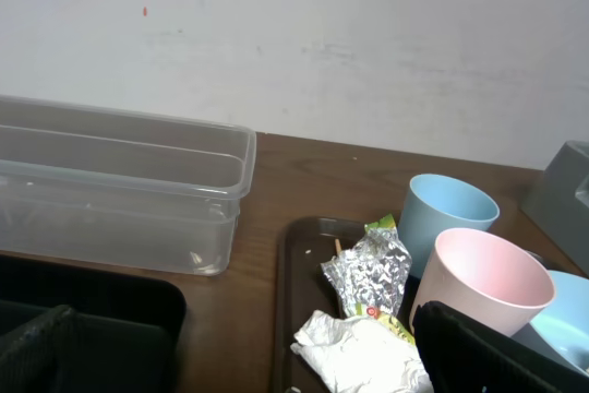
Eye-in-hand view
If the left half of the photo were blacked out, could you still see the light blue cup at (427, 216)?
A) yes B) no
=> A) yes
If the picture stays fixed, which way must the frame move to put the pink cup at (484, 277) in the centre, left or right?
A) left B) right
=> B) right
